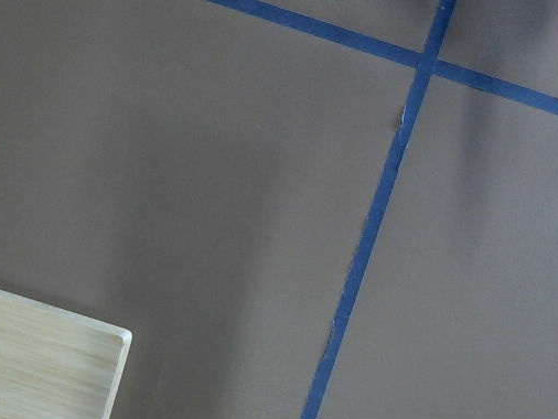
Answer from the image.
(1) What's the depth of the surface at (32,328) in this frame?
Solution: Around 338mm.
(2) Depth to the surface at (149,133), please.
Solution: Around 338mm.
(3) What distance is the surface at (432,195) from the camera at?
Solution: Around 329mm.
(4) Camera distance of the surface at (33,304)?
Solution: Around 341mm.
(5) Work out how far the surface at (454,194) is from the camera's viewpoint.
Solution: Around 328mm.
